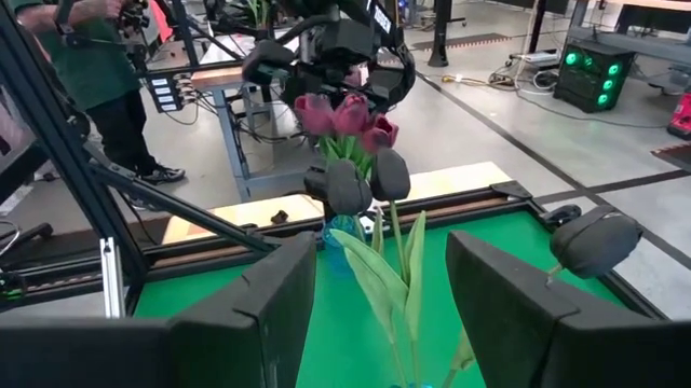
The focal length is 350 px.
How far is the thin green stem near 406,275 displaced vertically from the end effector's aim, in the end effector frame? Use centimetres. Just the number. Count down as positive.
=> 10.7
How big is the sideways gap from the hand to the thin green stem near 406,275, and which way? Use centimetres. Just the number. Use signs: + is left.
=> -3.9
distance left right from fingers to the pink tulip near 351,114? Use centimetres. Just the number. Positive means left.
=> 0.3
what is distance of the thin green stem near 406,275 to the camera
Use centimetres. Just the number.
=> 28.2
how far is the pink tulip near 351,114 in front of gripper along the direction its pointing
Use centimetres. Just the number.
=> 29.9
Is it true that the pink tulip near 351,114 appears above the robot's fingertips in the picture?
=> yes
